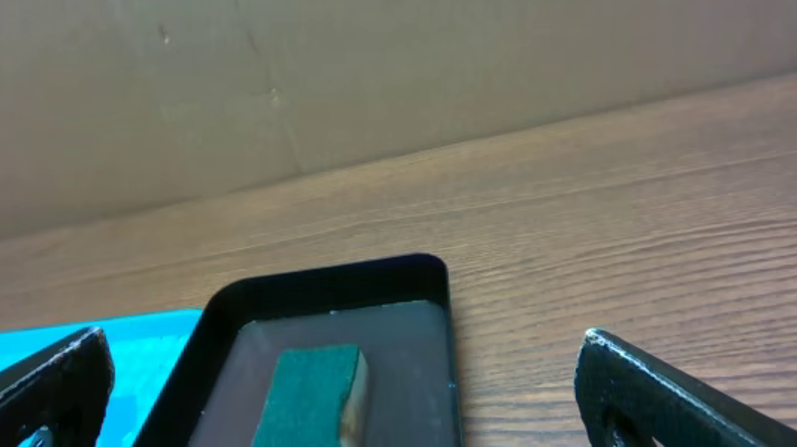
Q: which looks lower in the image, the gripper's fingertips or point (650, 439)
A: Point (650, 439).
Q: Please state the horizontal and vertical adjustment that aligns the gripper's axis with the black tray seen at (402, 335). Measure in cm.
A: Right 4.3cm and down 17.7cm.
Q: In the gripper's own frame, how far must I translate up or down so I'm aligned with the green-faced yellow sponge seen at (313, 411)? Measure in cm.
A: Down 16.0cm.
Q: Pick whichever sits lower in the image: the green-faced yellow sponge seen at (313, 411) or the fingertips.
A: The green-faced yellow sponge seen at (313, 411).
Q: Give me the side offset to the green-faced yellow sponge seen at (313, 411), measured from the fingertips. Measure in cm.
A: Left 1.6cm.
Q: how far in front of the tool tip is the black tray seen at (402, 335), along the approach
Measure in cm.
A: 19.7cm.
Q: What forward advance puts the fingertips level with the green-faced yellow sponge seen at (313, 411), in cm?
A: 11.9cm.
